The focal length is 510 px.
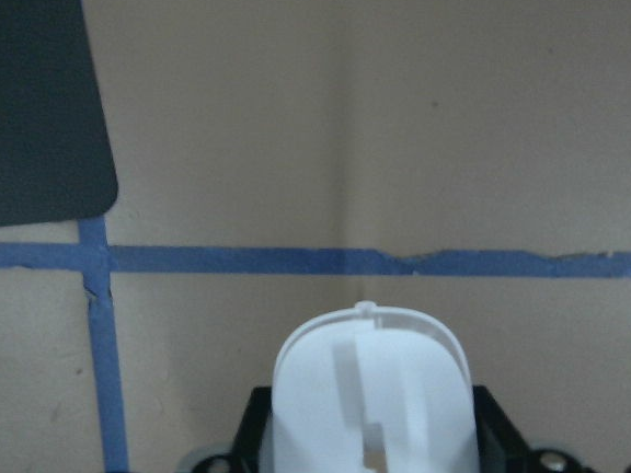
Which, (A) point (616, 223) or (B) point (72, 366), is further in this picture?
(B) point (72, 366)

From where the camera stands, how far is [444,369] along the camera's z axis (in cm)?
13.2

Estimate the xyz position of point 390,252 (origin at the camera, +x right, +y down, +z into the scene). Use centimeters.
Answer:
(2.7, 0.6, 18.5)

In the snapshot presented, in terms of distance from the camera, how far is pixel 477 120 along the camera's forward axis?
0.172 m

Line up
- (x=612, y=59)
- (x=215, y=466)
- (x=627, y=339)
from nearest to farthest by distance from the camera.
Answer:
(x=215, y=466)
(x=612, y=59)
(x=627, y=339)

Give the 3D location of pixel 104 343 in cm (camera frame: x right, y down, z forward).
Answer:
(-8.1, 4.1, 19.8)

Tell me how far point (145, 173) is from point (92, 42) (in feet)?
0.151

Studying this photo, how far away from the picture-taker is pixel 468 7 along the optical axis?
0.163 meters

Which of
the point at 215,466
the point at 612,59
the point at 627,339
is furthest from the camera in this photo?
the point at 627,339

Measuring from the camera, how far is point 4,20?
168 millimetres

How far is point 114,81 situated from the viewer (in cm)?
17.3

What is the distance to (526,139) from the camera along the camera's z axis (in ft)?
0.568

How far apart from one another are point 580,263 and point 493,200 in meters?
0.040

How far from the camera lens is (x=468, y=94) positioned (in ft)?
0.558

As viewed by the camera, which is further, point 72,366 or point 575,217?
point 72,366

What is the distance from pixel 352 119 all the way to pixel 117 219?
0.091 m

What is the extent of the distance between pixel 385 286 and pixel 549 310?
6.2 centimetres

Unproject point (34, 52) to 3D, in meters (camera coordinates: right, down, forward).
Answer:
(-0.093, -0.061, 0.171)

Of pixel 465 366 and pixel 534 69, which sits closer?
pixel 534 69

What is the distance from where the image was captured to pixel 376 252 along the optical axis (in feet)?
0.607

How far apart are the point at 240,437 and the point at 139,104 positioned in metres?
0.114

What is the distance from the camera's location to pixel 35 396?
0.672 ft

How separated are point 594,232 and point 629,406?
7.4cm
